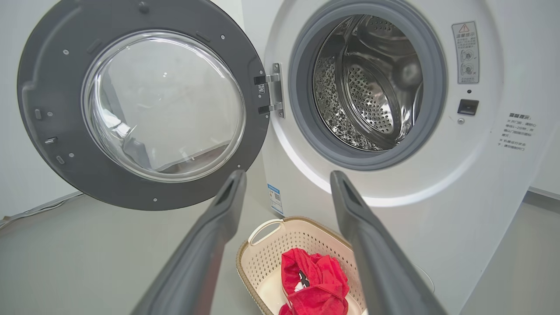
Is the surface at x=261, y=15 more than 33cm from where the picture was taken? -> yes
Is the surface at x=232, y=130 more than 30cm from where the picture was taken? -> yes
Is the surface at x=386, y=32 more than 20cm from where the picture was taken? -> yes
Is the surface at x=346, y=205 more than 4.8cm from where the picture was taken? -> yes
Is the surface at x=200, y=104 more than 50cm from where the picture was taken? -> no
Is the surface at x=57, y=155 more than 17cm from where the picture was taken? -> yes
